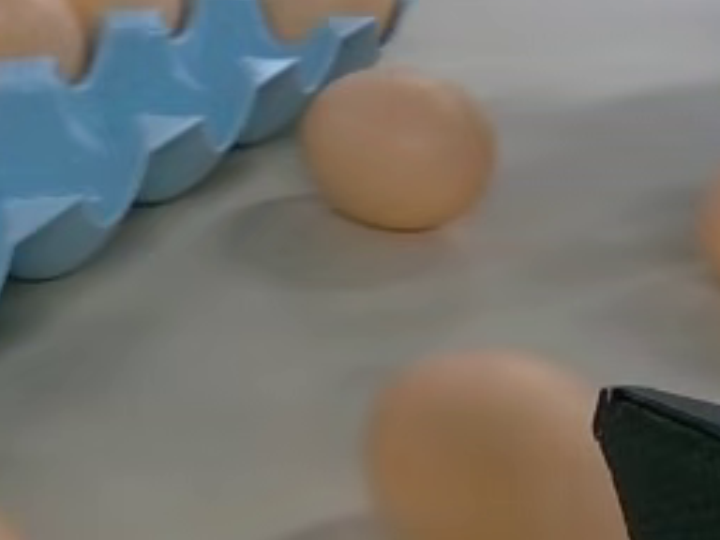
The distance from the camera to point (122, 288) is 26.3 cm.
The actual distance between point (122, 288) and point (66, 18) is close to 8.1 cm.
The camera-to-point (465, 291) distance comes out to 27.7 cm.
